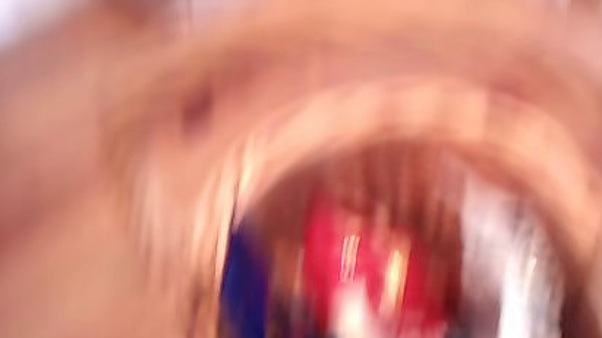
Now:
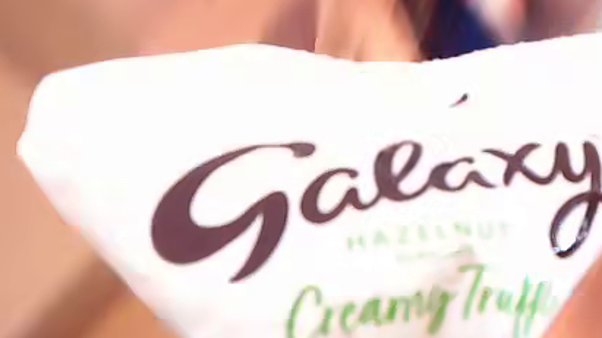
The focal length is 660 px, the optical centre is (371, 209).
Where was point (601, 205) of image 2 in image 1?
moved
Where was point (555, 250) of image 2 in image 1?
moved
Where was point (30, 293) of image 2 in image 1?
out of view
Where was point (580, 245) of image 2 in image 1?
moved
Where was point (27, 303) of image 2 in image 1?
out of view
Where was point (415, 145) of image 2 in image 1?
moved
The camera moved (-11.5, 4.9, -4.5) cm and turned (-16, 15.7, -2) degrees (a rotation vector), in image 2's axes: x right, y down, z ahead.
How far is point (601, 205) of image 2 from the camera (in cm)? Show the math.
In image 1: it moved, so can't triangulate
Depth by eye: about 9.2 cm
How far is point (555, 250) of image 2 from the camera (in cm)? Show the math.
In image 1: it moved, so can't triangulate
Depth by eye: about 9.1 cm
